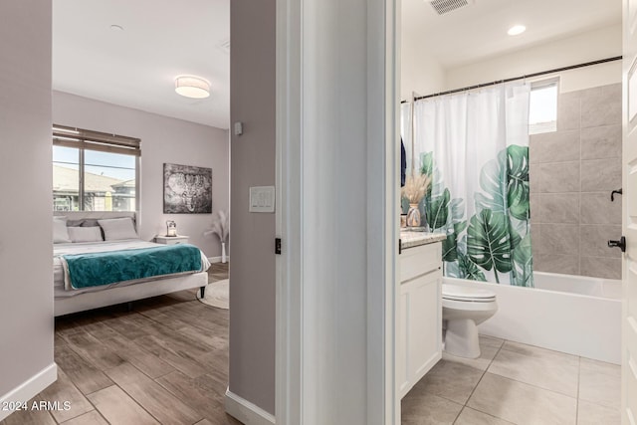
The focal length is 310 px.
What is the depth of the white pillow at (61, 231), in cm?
405.5
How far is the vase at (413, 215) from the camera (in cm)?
250.0
